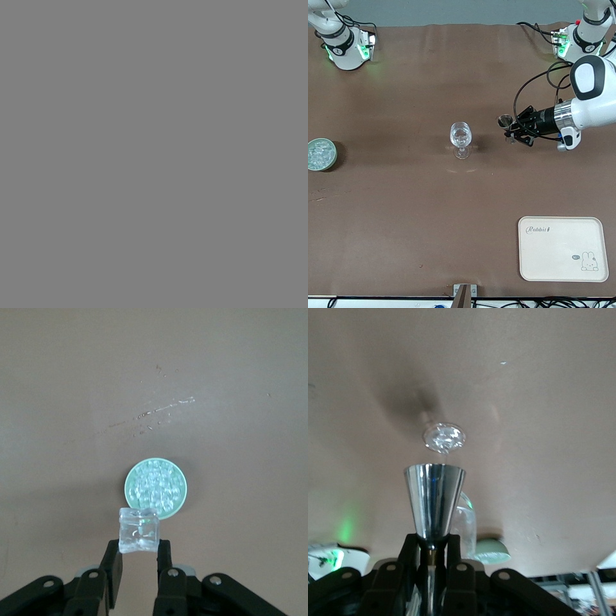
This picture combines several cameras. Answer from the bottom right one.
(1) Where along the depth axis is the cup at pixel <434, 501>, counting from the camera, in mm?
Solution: 143
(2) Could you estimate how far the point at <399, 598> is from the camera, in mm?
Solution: 100
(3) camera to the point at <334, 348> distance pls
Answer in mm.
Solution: 271
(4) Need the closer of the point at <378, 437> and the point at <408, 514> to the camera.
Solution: point at <378, 437>
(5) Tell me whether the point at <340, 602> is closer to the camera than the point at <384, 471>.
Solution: Yes.
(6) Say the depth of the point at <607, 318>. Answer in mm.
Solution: 272
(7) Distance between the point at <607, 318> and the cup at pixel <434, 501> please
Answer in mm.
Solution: 275
